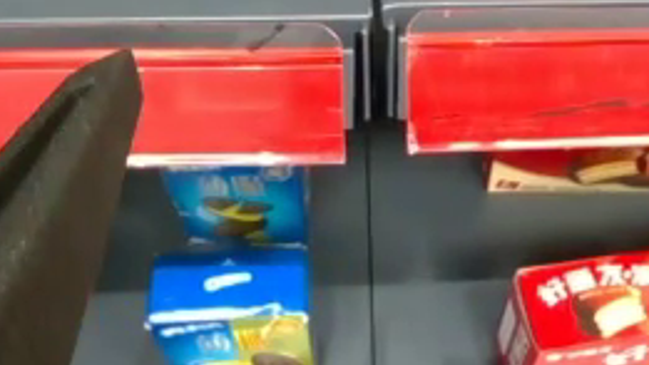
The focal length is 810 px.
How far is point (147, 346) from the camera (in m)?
0.586
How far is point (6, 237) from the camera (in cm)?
8.6
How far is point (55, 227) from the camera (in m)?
0.093
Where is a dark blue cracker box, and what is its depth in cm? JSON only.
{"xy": [230, 296], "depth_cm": 49.3}
